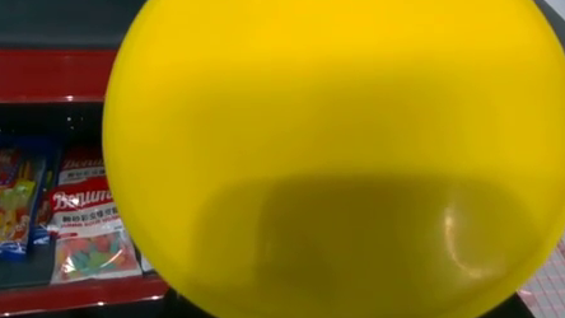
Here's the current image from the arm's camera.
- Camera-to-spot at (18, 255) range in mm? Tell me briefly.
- Close to 636 mm.
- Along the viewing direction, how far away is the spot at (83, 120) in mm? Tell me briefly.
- Estimated at 789 mm.
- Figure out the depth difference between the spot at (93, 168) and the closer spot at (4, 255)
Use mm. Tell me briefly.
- 104 mm more distance.
